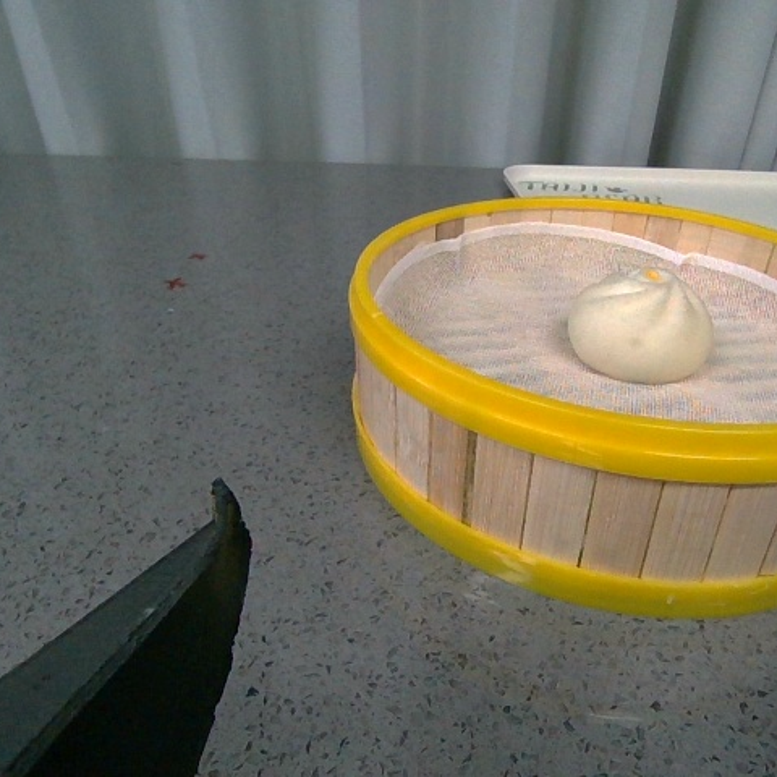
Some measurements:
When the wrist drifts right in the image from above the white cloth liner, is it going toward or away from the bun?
toward
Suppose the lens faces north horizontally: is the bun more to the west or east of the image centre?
east
